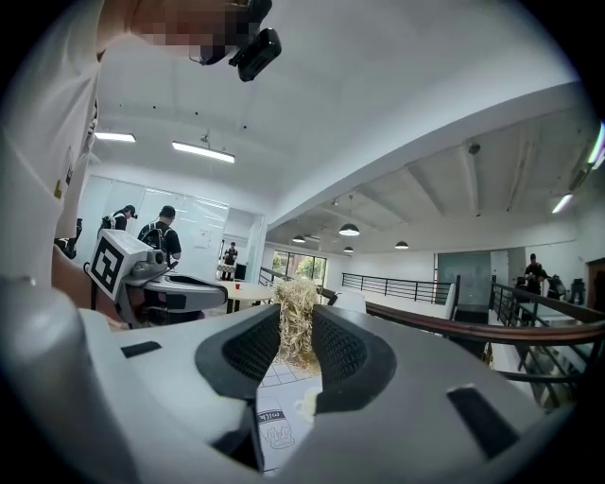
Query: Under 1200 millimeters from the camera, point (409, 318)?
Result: Yes.
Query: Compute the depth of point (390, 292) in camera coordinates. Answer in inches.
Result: 200.4
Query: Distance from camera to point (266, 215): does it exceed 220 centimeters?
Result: Yes.
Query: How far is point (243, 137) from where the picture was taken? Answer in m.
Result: 2.562
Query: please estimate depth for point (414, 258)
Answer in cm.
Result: 458.2
